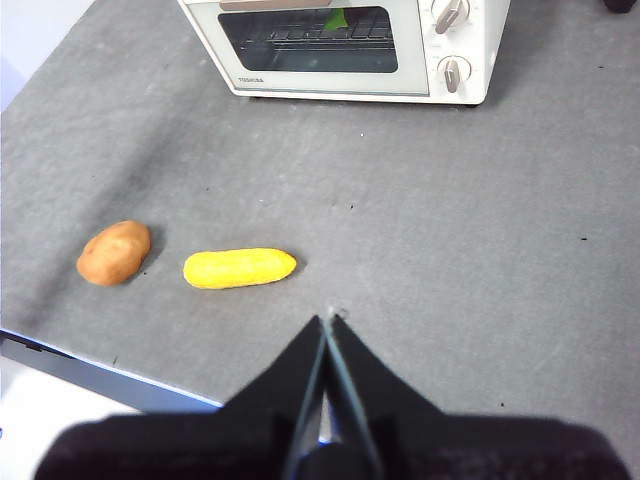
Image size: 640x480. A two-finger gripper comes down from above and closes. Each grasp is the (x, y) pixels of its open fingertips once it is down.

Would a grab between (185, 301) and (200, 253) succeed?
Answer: No

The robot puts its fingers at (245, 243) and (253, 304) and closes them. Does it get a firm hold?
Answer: Yes

